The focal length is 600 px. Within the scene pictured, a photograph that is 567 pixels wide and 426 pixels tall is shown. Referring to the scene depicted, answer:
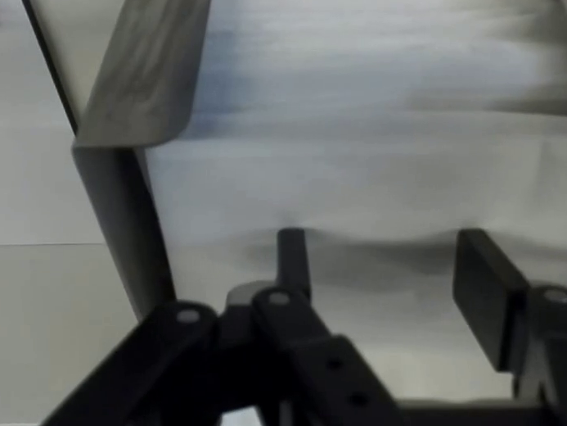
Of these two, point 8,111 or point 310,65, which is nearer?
point 310,65

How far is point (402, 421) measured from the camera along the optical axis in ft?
0.27

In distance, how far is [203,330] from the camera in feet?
0.38

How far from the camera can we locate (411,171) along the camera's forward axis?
145mm

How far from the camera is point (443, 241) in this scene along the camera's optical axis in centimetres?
16.3

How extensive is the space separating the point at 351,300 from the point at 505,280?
5.6 cm

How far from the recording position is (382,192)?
0.15 m

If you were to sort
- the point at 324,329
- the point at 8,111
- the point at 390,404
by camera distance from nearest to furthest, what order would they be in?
the point at 390,404
the point at 324,329
the point at 8,111

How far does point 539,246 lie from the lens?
0.16 m

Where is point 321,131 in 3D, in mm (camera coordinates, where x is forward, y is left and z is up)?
(139, -9, 19)

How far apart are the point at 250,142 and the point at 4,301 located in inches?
8.41

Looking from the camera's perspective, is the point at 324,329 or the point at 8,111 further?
the point at 8,111

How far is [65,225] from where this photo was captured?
304 millimetres

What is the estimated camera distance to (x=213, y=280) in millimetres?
175

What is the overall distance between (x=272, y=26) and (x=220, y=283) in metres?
0.07

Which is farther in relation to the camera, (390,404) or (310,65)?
(310,65)

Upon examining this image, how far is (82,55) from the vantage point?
232mm

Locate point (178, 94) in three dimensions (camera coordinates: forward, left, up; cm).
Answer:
(13.2, 2.3, 2.6)

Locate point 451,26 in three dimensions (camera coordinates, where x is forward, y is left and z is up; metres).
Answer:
(0.160, -0.045, 0.050)

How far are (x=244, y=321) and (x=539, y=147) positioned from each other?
0.257ft

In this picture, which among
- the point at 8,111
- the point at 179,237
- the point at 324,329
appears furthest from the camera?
the point at 8,111

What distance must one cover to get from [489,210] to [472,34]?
0.05 meters

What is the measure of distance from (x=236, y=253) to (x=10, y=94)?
13.7cm
